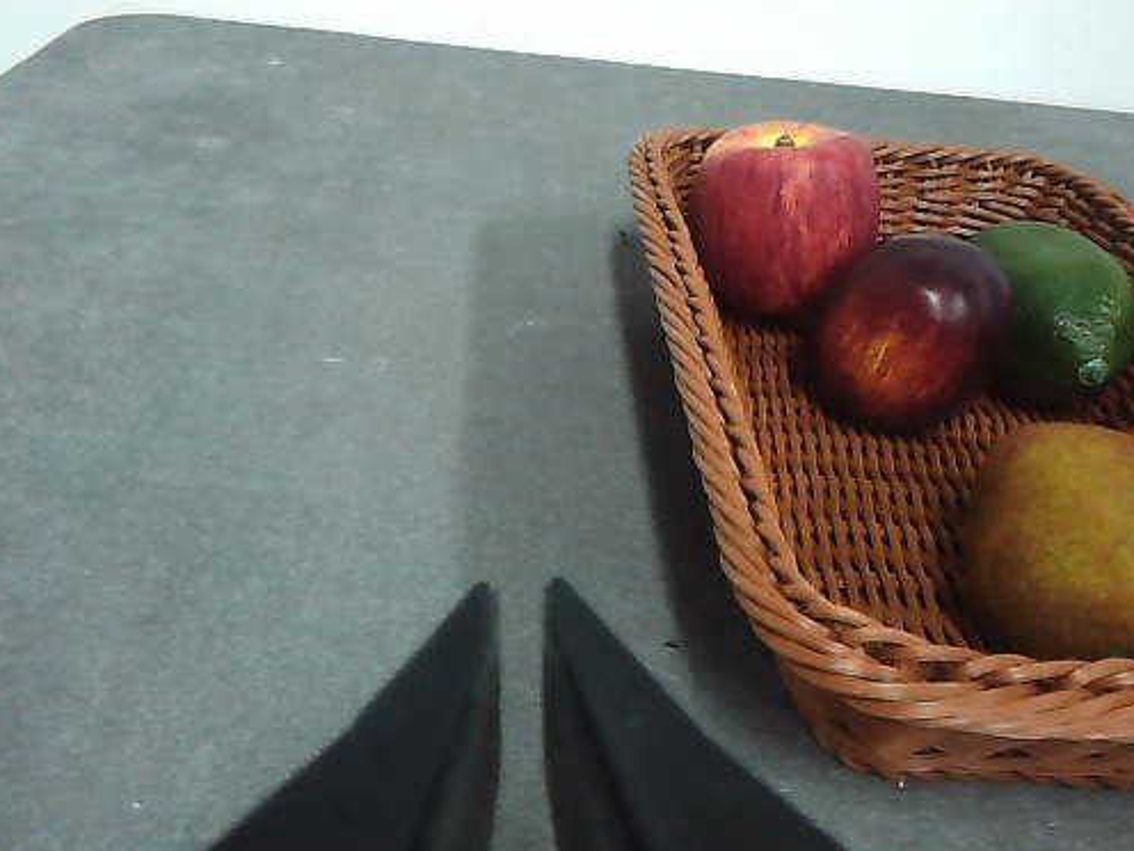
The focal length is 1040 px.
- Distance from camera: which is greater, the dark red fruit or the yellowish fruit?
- Of the dark red fruit and the yellowish fruit, the one farther from the camera is the dark red fruit.
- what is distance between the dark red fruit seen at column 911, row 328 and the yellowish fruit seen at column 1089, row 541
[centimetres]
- In the real scene, the dark red fruit and the yellowish fruit are separated by 9.1 centimetres, point to point.
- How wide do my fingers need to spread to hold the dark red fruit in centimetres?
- Side to side, the width of the dark red fruit is about 6.8 centimetres.
